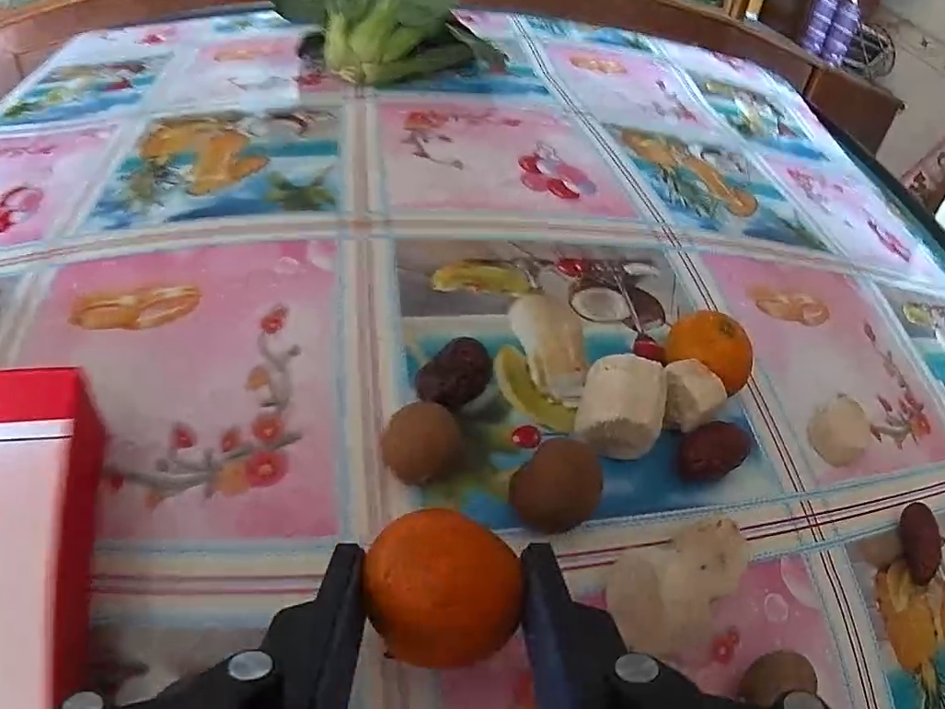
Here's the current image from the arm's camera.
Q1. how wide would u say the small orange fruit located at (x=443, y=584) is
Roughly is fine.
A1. 0.03 m.

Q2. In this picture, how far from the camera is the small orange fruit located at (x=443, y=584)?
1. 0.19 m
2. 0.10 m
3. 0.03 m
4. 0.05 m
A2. 2

